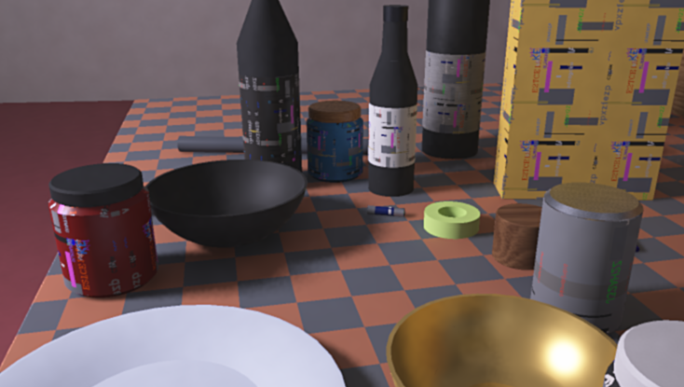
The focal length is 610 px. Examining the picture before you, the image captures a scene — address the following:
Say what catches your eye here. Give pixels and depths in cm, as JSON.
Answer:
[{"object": "cylinder", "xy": [516, 235], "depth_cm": 58.2}, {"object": "jar", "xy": [103, 229], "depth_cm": 52.2}, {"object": "can", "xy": [587, 251], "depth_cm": 45.5}]

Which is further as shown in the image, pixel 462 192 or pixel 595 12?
pixel 462 192

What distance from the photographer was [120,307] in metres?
0.535

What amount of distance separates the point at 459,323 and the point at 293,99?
1.325ft

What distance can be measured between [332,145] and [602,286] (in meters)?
0.420

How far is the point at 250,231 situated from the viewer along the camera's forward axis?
60.2 centimetres

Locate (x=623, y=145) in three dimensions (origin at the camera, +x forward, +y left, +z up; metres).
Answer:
(0.733, -0.343, 0.059)

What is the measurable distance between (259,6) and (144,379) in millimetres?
458

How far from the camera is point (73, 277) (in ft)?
1.773

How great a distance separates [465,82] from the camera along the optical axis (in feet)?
2.871

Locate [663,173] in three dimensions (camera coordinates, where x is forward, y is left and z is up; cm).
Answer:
(85.0, -45.5, 2.8)

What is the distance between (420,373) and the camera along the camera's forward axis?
1.375 ft

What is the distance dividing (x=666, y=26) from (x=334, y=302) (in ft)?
1.611

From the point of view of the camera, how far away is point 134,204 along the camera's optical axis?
53.5cm

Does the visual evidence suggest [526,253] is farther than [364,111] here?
No

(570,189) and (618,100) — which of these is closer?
(570,189)

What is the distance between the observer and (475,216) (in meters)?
0.667

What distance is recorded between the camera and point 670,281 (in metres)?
0.570
